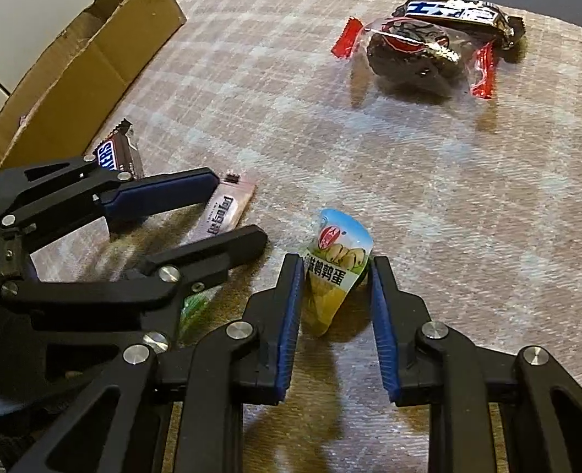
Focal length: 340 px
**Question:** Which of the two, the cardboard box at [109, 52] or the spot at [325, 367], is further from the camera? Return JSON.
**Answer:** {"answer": "cardboard box at [109, 52]"}

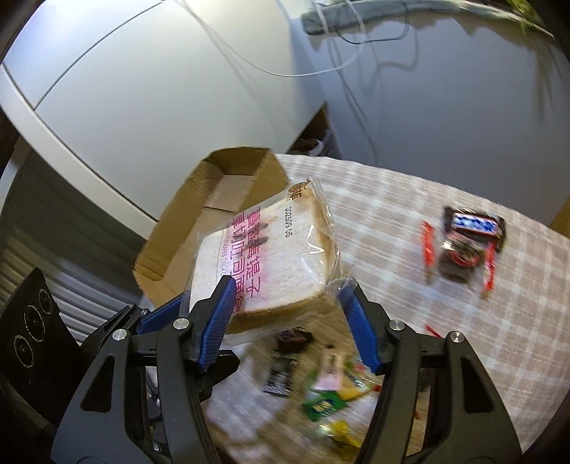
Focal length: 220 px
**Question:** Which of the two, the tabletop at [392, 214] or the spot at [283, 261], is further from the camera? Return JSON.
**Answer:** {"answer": "tabletop at [392, 214]"}

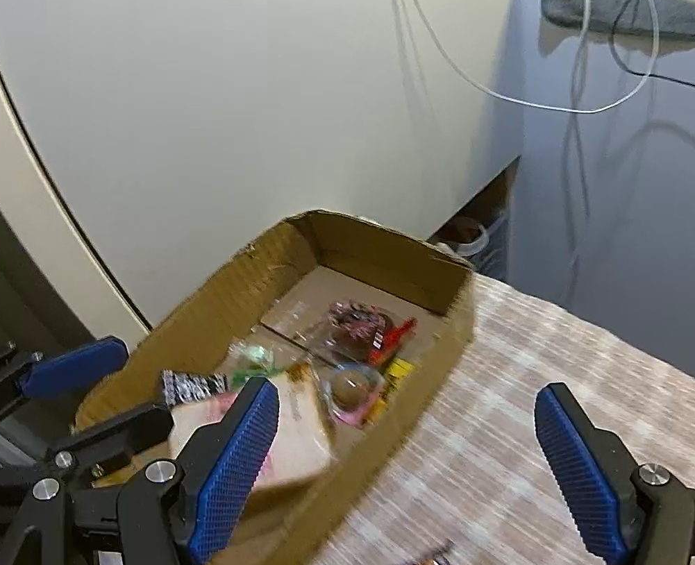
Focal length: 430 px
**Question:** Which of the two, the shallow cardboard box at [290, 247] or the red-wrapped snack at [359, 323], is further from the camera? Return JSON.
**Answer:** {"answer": "shallow cardboard box"}

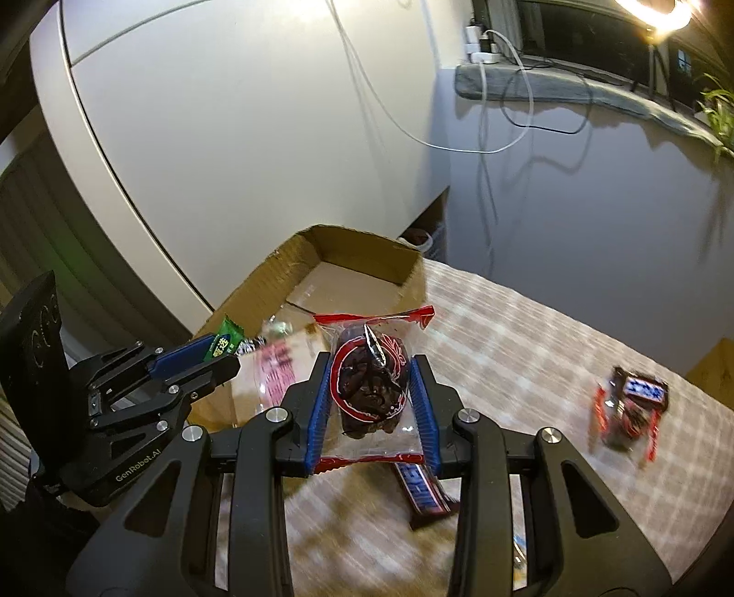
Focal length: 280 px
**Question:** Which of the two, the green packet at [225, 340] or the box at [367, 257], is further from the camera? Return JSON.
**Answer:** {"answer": "box"}

